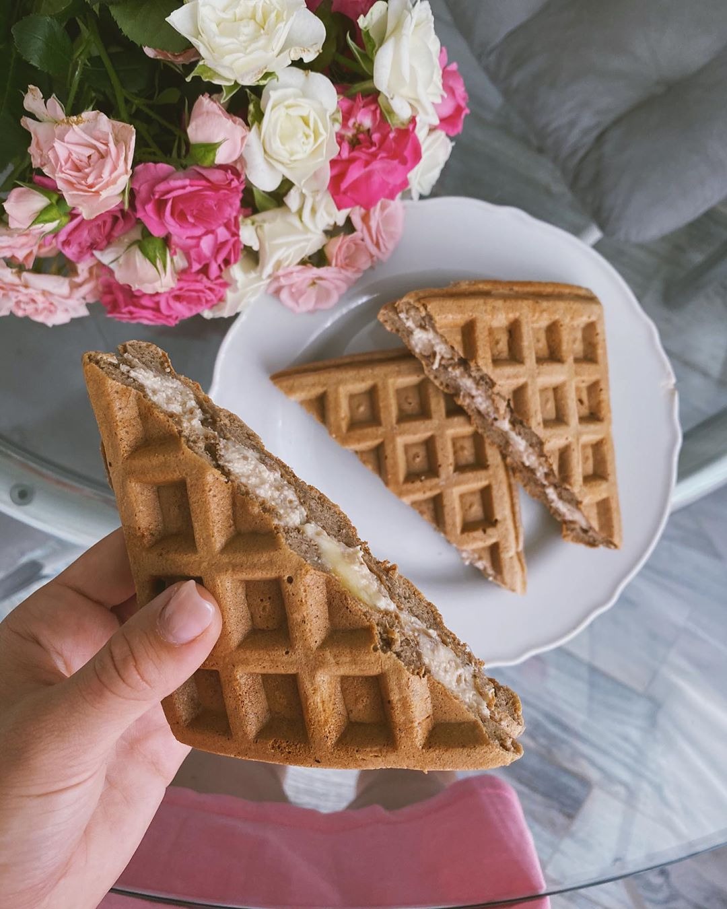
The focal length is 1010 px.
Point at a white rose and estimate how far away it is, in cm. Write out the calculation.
Position in the image: (293, 132)
Endpoints: (277, 188), (312, 73)
Apparent size = sqrt((312 - 277)^2 + (188 - 73)^2) = 120 px
Physical size: about 4.8 cm
Distance = focal length * physical size / apparent size = 1010 * 4.8 / 120 = 40.4 cm
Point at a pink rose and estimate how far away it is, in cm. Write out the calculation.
Position in the image: (81, 153)
Endpoints: (25, 95), (122, 198)
Apparent size = sqrt((122 - 25)^2 + (198 - 95)^2) = 141 px
Physical size: about 5.3 cm
Distance = focal length * physical size / apparent size = 1010 * 5.3 / 141 = 38.0 cm
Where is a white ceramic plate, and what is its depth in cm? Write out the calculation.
Position in the image: (390, 518)
Endpoints: (350, 293), (622, 584)
Apparent size = sqrt((622 - 350)^2 + (584 - 293)^2) = 398 px
Physical size: about 22.6 cm
Distance = focal length * physical size / apparent size = 1010 * 22.6 / 398 = 57.4 cm
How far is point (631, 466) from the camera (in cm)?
57.4
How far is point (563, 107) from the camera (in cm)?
57.8
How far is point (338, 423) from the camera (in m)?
0.560
